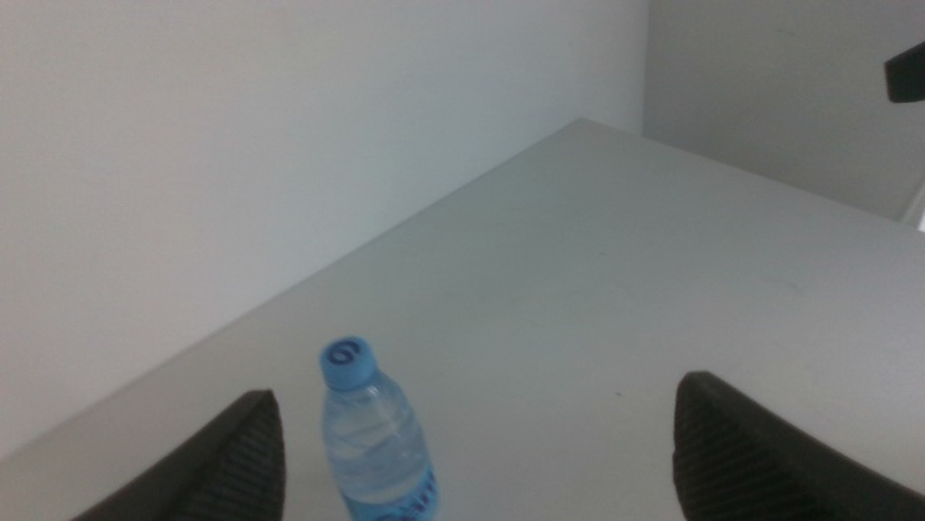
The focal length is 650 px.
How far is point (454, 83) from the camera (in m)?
0.72
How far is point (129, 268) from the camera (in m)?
0.56
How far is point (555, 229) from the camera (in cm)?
72.6
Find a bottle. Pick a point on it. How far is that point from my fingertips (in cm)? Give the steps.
Where the fingertips would meet: at (484, 430), depth: about 11.9 cm
Bottle: at (373, 434), depth: about 38.6 cm
Ahead = object depth - fingertip depth = 38.6 - 11.9 = 26.7 cm
Right of the fingertips: about -5.6 cm
Down from the fingertips: about 7.2 cm
Total distance = sqrt(ahead^2 + right^2 + down^2) = sqrt(26.7^2 + (-5.6)^2 + 7.2^2) = 28.2 cm
